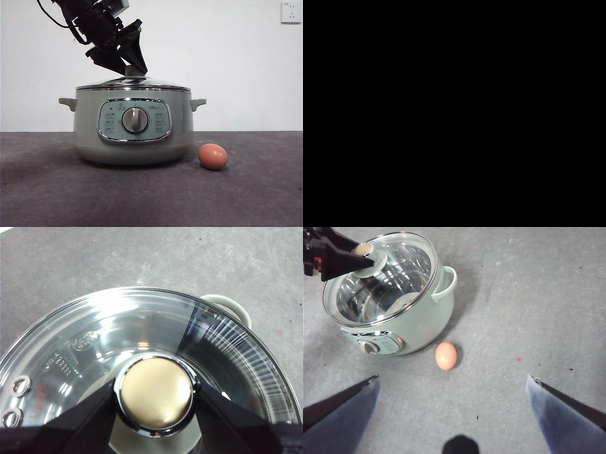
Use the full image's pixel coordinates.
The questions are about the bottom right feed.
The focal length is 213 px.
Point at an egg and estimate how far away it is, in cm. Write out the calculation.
Pixel: (445, 356)
Edges: (445, 341), (445, 370)
Span in pixels = 370 - 341 = 29 px
Real span: about 5.7 cm
Depth = focal length * real span / span in pixels = 213 * 5.7 / 29 = 41.9 cm
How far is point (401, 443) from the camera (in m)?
0.388
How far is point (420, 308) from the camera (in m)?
0.374
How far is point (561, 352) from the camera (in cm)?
39.7
